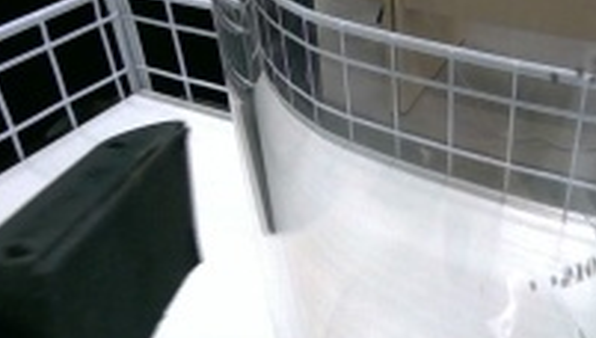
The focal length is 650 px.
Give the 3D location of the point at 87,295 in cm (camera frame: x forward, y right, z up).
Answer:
(7.6, -2.2, -1.4)

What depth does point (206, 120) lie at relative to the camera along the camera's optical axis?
28.0 cm

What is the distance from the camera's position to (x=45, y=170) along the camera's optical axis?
0.263 m

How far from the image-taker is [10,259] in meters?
0.070

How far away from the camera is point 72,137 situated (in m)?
0.281

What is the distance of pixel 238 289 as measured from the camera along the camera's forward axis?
0.199 m

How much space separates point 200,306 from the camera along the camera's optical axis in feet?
0.639

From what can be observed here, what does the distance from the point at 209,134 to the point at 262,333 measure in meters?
0.107

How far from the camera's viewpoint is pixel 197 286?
0.662 ft

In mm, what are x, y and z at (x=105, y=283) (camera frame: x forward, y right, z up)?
(79, -22, -13)

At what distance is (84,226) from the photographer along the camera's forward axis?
0.076 metres

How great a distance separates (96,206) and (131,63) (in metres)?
0.230

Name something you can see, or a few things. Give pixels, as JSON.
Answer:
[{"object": "tall see-through bottle", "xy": [458, 155]}]
